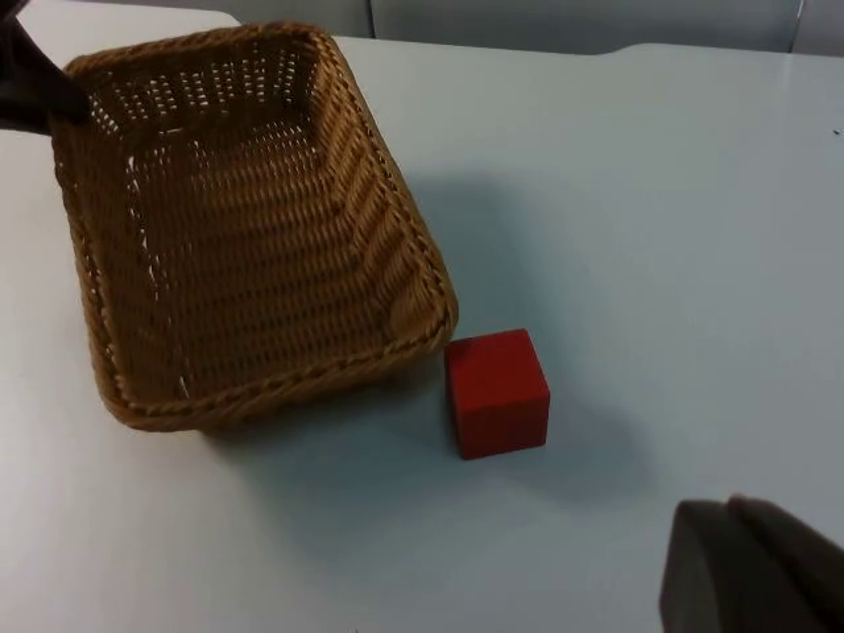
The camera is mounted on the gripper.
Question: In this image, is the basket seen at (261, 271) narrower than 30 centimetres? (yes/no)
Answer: yes

